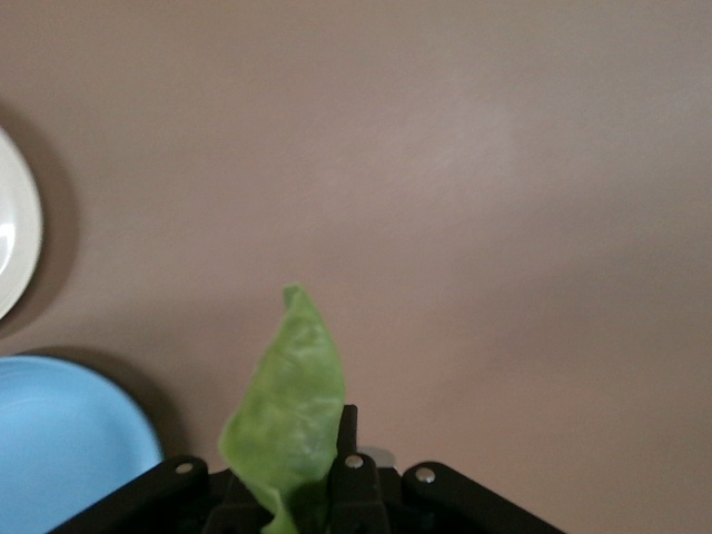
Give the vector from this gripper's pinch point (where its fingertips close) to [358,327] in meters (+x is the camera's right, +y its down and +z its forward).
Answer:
(0.011, -0.010, 0.203)

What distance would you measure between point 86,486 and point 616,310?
480 millimetres

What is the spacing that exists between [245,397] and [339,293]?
25.4cm

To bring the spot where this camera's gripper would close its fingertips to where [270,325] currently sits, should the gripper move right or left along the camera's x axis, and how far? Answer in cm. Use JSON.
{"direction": "left", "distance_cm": 6.2}

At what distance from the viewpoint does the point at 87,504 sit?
0.34m

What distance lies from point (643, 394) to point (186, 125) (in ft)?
1.56

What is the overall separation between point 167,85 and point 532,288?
34.8 centimetres

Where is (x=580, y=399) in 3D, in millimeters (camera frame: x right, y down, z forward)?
(207, 122, 399)

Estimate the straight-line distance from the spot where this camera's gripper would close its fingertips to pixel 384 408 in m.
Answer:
0.22

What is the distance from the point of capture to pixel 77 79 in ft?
1.06

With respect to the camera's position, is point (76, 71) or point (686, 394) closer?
point (76, 71)

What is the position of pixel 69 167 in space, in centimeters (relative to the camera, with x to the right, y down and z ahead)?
(-22.2, -7.8, 32.8)

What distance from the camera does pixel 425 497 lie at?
10.2cm

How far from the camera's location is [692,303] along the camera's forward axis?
0.41 meters

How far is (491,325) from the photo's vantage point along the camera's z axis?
38.2 cm

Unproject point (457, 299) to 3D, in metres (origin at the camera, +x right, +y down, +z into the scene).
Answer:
(0.087, 0.027, 0.376)

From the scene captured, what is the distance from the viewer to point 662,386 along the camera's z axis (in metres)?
0.41

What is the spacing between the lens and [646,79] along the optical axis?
0.38m

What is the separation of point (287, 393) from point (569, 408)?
37.2 centimetres

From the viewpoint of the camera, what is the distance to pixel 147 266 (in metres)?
0.34

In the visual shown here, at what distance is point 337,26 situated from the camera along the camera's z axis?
0.35 metres

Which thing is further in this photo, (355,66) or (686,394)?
(686,394)

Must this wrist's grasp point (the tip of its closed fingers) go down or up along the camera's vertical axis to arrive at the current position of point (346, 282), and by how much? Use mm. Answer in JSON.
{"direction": "up", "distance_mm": 49}

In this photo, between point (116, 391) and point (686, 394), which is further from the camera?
point (686, 394)

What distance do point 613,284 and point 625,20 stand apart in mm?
234
